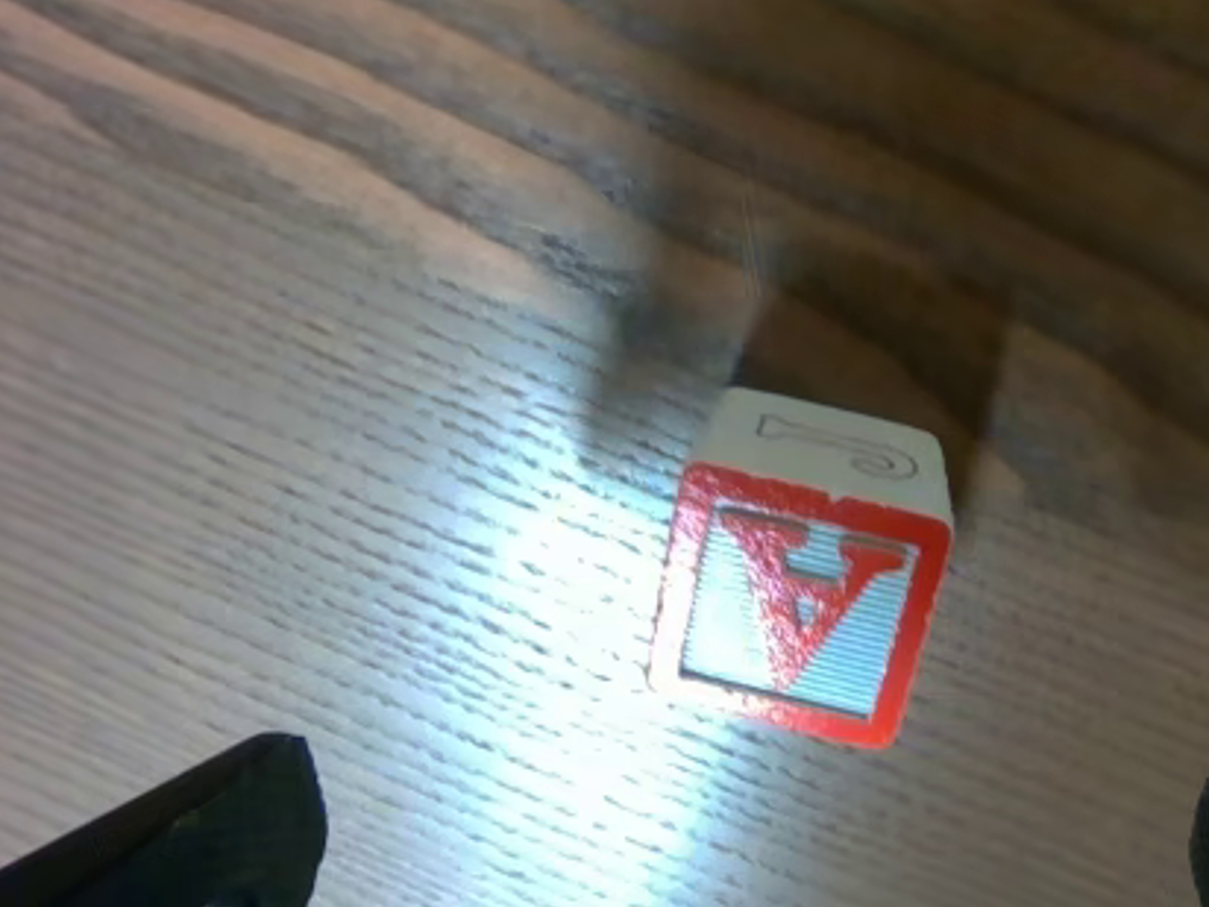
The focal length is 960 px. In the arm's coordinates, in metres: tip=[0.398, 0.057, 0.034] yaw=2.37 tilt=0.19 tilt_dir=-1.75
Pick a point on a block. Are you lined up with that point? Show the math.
Block: pixel (811, 523)
Where the gripper would land: (755, 710)
Offset right in the image ≈ 0.005 m
Offset up in the image ≈ 0.023 m
Image right, in the arm's axes = (cos(yaw), sin(yaw)) = (cos(2.37), sin(2.37)) = (-0.717, 0.697)
Image up, in the arm's axes = (-sin(yaw), cos(yaw)) = (-0.697, -0.717)
Move = offset right * image right + offset up * image up = 0.005 * (-0.717, 0.697) + 0.023 * (-0.697, -0.717) = (-0.020, -0.013) m
Goal = tip + move = (0.398, 0.057) + (-0.020, -0.013) = (0.378, 0.044) m
Distance to move = sqrt((-0.020)^2 + (-0.013)^2) = 0.024 m
Lined up (within 0.02 m)? 0.024 >= 0.02, so no
